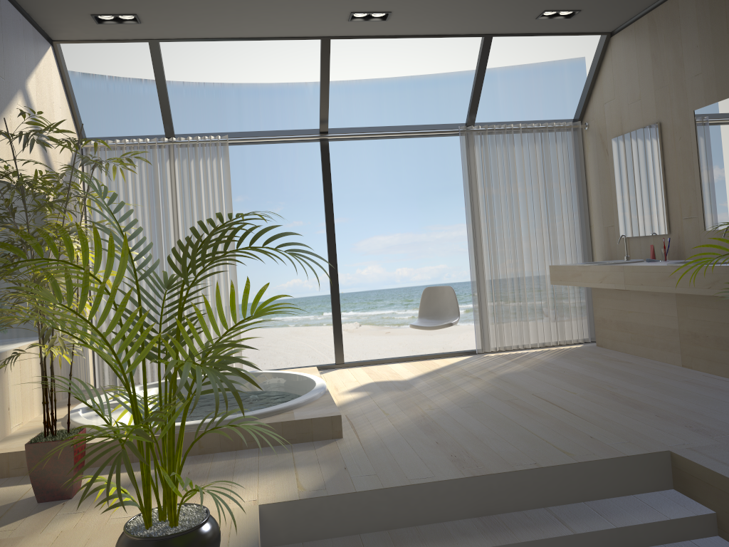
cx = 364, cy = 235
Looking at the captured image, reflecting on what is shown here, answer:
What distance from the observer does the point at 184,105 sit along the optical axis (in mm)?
15236

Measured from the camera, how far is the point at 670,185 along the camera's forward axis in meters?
4.82

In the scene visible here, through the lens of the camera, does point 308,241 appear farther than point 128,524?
Yes

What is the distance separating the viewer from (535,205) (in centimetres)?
589

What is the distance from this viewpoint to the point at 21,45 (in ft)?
13.5

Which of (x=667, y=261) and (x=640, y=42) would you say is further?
(x=640, y=42)

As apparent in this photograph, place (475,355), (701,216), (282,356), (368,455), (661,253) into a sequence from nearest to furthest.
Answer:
(368,455)
(701,216)
(661,253)
(475,355)
(282,356)

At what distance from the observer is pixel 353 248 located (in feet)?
52.5

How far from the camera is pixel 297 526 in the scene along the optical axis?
256 centimetres

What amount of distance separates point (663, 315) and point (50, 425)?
4181mm

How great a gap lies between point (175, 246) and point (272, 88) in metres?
11.2

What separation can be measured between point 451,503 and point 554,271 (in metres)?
3.39

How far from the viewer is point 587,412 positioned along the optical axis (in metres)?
3.57

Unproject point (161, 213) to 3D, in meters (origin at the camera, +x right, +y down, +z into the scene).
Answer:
(-1.71, -0.19, 5.30)

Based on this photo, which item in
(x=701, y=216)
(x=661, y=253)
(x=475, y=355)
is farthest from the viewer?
(x=475, y=355)

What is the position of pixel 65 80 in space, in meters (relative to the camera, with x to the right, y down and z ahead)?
(-2.35, -1.21, 4.94)

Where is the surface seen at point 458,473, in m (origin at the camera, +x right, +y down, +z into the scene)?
(0.41, 1.04, 2.75)

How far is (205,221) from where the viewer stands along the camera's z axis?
540cm

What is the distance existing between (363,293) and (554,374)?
11.4 m

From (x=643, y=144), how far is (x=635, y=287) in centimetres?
131

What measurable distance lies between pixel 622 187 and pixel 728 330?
5.44 ft

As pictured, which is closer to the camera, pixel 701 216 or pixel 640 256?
pixel 701 216

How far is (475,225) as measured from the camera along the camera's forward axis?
19.0ft
